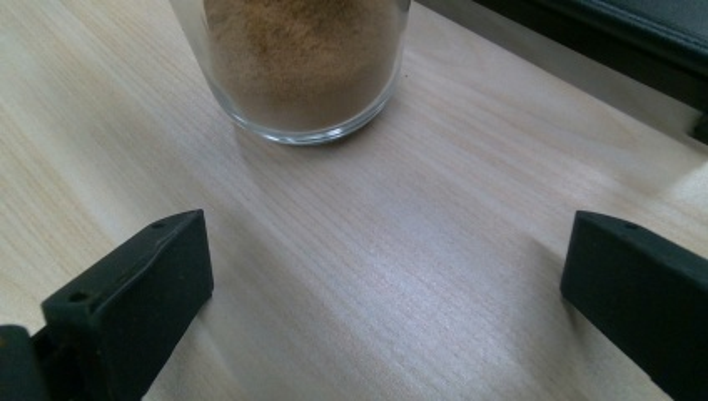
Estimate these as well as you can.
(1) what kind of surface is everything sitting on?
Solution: it's a light surface with a wood-grain look.
(2) How far away does pixel (x=478, y=370) sit from the point where this was shot in mm? Tell me briefly.
Solution: The camera is separated from pixel (x=478, y=370) by 121mm.
(3) Between pixel (x=431, y=149) and the short jar near (x=304, y=57), what's closest to the camera? Answer in a sentence.
Solution: In this photo, of pixel (x=431, y=149) and the short jar near (x=304, y=57), the one closer to the camera is the short jar near (x=304, y=57).
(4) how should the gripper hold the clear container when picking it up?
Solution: gently by the sides, keeping it upright
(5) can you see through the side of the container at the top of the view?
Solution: yes, its side is see-through.
(6) Estimate depth: pixel (x=224, y=30). Answer in mm. Tell me briefly.
Solution: The depth at pixel (x=224, y=30) is 109mm.
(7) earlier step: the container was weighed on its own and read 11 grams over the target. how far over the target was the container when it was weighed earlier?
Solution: 11 grams
